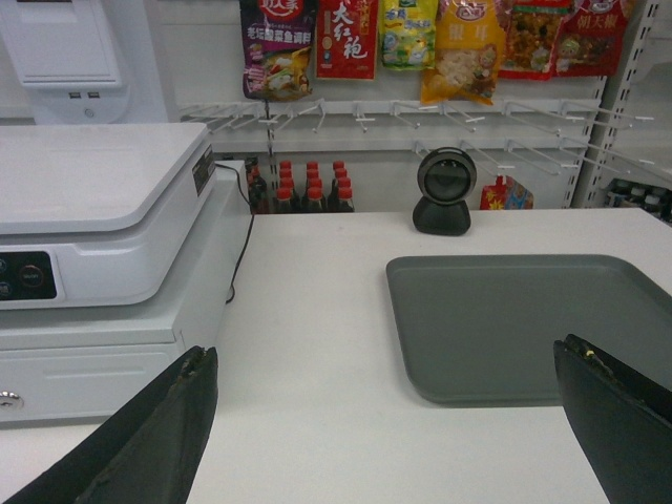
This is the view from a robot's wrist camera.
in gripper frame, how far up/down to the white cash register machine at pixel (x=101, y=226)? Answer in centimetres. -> down: 6 centimetres
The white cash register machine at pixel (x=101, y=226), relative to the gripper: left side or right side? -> left
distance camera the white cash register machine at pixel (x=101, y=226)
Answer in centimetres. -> approx. 29 centimetres
